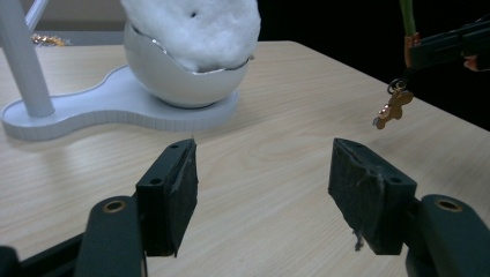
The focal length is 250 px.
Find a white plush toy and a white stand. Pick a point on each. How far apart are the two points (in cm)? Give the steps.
White plush toy: pixel (206, 30), depth ≈ 24.6 cm
White stand: pixel (42, 118), depth ≈ 22.7 cm
Gap in the image plane ≈ 17.1 cm
Depth gap = 24.6 − 22.7 = 1.9 cm
Distance = √(gap in the image plane² + depth gap²) = √(17.1² + 1.9²) = 17.2 cm
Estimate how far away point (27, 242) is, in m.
0.151
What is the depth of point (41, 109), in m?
0.225
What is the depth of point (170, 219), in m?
0.070
